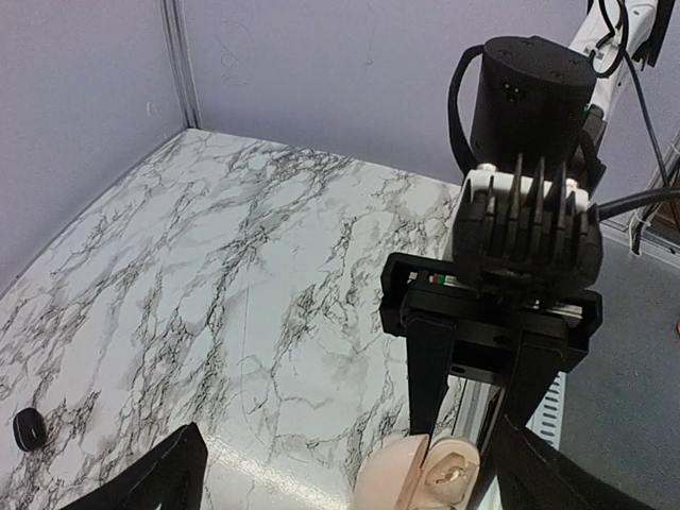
**Question:** how far between the surface at (400,153) and the surface at (165,249)
Reply in plain English.
**Answer:** Roughly 463 mm in a straight line.

**Question:** I'm trying to tell which is farther from the camera, the surface at (89,343) or the surface at (100,36). Reply in plain English.
**Answer:** The surface at (100,36) is farther.

**Question:** Is the surface at (34,275) more than 1000 mm from where the picture was taken? Return a boolean.
**Answer:** false

**Question:** Is it the case that the surface at (77,285) is closer to the camera than the surface at (400,153)? Return a boolean.
**Answer:** true

**Question:** camera to the surface at (107,252) distance pls
Reply in plain English.
**Answer:** Approximately 490 mm.

